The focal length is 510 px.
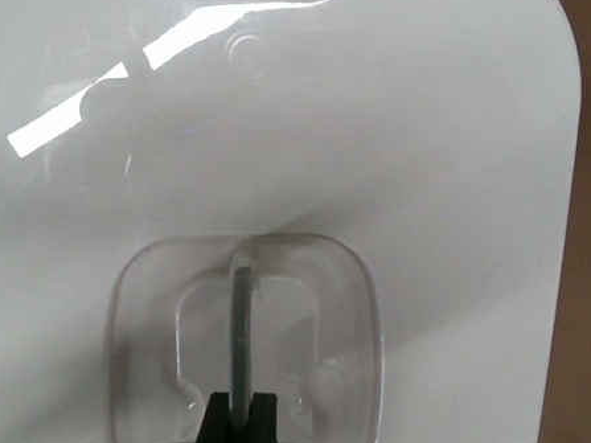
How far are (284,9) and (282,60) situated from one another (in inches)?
0.56

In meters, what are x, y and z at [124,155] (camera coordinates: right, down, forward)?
(-0.054, -0.021, 0.160)

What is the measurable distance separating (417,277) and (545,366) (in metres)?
0.060

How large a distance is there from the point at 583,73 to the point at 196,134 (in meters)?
0.446

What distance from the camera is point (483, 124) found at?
16.9cm

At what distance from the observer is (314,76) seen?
159mm

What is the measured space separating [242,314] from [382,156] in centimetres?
6.8

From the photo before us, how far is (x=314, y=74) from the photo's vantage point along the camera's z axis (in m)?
0.159

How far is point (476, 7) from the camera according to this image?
16.0cm

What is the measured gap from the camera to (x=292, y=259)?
18.1 centimetres

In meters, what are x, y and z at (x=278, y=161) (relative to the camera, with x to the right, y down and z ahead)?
(-0.006, -0.019, 0.167)

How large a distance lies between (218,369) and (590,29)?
0.464 meters

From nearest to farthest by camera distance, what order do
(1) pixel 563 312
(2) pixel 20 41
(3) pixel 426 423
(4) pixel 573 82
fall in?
(2) pixel 20 41, (4) pixel 573 82, (3) pixel 426 423, (1) pixel 563 312

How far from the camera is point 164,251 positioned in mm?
174

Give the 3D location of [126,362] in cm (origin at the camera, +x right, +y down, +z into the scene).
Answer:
(-6.1, 5.1, 18.0)

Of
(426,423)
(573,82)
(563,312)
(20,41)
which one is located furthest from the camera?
(563,312)

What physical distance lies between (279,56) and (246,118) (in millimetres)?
21

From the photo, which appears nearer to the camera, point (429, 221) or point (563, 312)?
point (429, 221)

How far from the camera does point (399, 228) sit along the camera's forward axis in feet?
0.584

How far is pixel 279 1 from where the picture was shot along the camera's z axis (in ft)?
0.497

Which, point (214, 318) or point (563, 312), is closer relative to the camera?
point (214, 318)

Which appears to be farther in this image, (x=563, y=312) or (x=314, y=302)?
(x=563, y=312)

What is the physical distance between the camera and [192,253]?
0.574 ft
